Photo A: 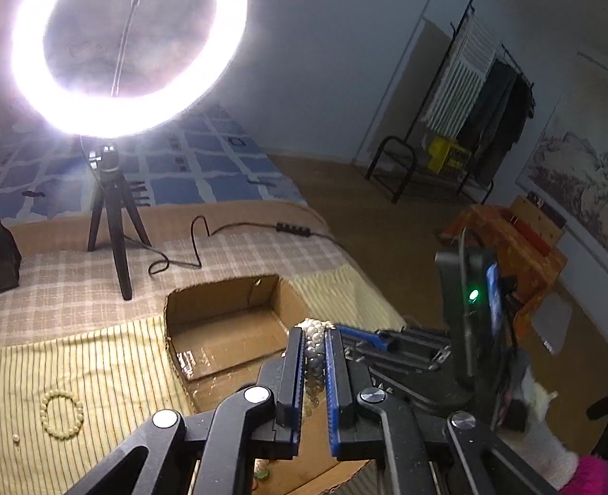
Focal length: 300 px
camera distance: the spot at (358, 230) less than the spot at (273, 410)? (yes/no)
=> no
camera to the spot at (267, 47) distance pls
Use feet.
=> 4.4 feet
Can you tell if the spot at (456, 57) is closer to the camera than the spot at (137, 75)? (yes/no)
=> no
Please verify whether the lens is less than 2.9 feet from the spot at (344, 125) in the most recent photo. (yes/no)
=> no
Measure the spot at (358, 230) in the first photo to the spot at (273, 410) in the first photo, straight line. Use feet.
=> 4.6 feet
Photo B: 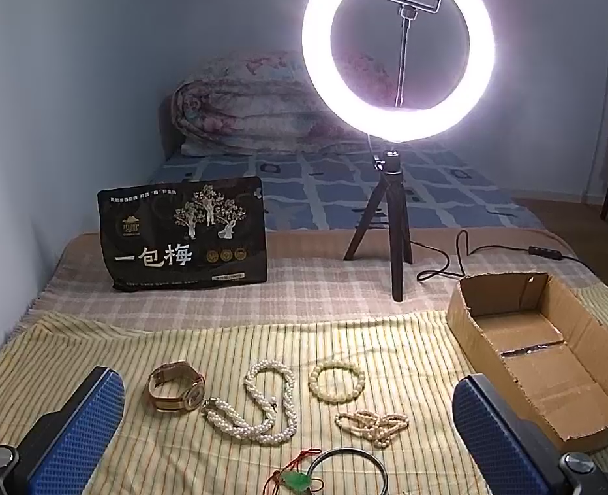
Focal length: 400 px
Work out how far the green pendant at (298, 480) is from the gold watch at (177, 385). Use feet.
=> 0.6 feet
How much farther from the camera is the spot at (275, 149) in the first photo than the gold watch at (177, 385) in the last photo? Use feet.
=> 4.7 feet
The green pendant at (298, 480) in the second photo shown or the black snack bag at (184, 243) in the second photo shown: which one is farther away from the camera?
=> the black snack bag
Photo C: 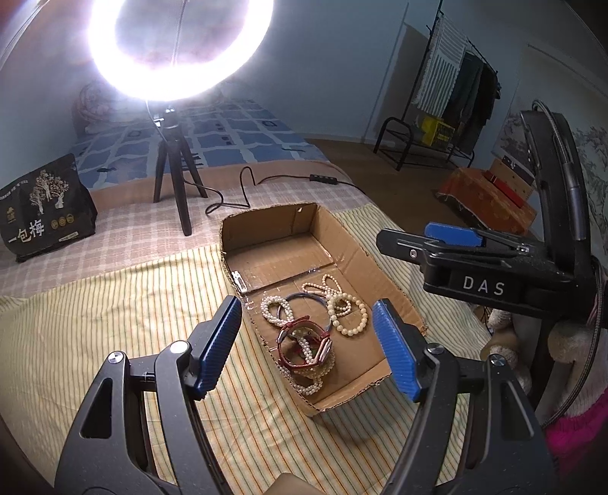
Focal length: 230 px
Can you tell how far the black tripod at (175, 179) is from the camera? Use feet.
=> 1.1 feet
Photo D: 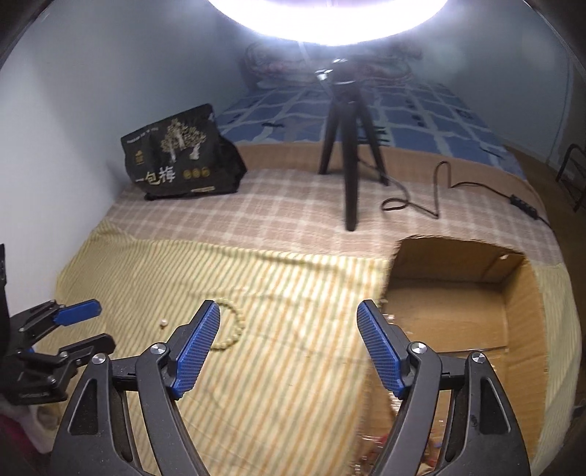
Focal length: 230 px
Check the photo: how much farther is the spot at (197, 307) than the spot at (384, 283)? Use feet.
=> 0.3 feet
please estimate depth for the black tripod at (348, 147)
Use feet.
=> 0.8 feet
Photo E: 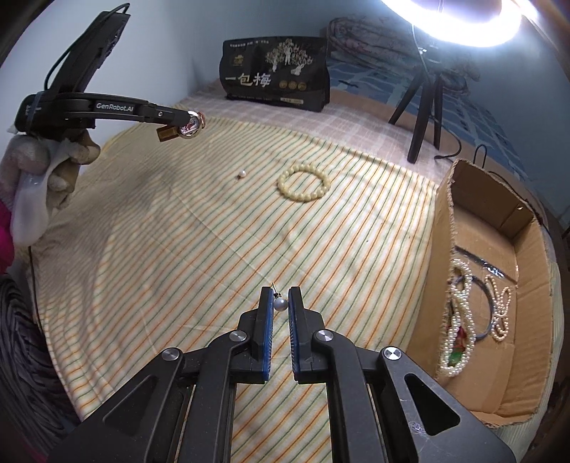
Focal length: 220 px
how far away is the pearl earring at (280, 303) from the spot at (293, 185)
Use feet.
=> 0.5 feet
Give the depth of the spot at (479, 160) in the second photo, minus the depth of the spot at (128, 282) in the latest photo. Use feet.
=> 5.4 feet
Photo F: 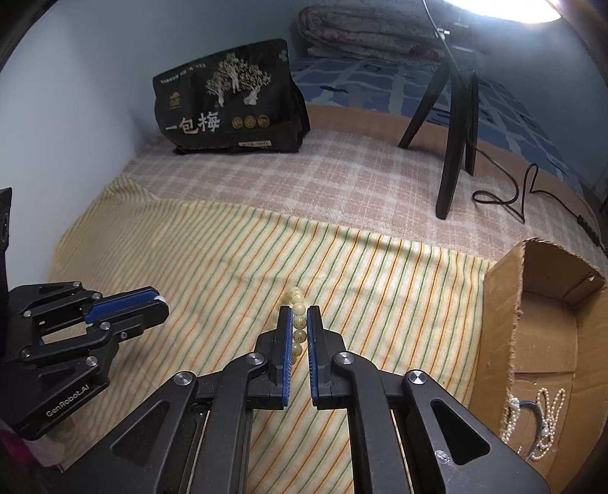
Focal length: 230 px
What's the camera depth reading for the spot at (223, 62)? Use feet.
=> 0.7 feet
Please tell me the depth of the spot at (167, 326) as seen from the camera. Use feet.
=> 0.6 feet
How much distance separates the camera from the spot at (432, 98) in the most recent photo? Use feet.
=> 0.6 feet
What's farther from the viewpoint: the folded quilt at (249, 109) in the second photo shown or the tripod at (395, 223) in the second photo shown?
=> the folded quilt
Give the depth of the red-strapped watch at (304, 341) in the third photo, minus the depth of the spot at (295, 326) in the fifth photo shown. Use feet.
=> 0.5 feet
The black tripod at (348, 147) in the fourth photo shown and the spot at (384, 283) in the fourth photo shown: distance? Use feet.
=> 0.5 feet
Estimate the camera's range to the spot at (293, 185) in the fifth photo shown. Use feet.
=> 0.8 feet
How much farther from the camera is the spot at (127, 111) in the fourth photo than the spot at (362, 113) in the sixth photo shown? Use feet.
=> 0.2 feet
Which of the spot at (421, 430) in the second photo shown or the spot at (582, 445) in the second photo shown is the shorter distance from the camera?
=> the spot at (582, 445) in the second photo shown
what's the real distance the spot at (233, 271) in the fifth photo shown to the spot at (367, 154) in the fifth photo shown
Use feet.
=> 0.8 feet
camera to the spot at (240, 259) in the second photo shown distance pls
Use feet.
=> 1.8 feet
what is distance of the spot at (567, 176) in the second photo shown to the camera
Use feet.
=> 6.1 feet
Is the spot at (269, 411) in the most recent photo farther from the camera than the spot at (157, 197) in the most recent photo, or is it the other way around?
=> the spot at (157, 197) in the most recent photo
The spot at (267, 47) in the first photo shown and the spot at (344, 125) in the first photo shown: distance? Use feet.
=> 2.7 feet
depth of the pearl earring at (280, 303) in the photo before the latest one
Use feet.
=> 0.4 feet
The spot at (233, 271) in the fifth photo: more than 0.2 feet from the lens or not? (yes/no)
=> yes
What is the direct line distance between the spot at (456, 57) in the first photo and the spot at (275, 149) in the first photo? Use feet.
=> 4.4 feet
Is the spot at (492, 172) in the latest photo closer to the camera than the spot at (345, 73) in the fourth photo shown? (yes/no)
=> no
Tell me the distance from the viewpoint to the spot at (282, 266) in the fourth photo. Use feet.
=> 0.8 feet
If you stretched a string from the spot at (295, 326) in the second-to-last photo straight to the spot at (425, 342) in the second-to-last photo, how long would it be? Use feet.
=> 0.3 feet
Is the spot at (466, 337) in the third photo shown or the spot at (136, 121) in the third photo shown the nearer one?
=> the spot at (466, 337) in the third photo shown
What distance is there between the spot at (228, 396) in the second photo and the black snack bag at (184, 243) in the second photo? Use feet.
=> 0.8 feet
